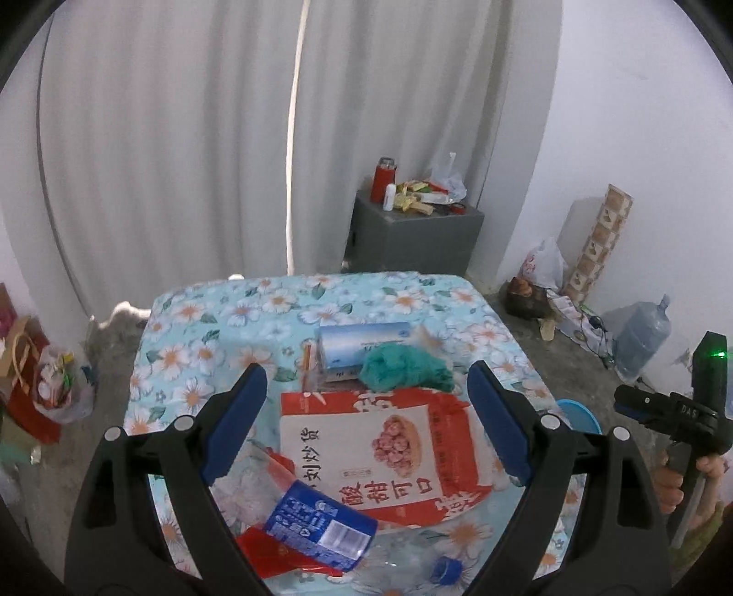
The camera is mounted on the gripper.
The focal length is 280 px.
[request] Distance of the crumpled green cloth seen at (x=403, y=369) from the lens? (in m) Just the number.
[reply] 0.287
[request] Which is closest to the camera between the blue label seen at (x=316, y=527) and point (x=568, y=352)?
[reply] blue label seen at (x=316, y=527)
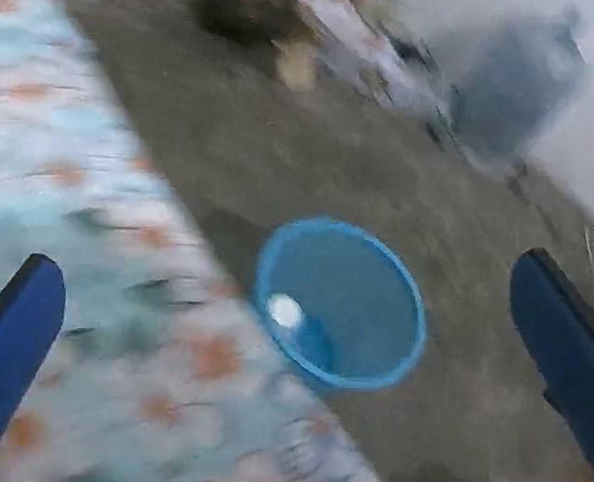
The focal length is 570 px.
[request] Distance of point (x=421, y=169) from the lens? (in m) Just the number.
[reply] 1.338
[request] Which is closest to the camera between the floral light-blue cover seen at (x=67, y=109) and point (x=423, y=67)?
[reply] floral light-blue cover seen at (x=67, y=109)
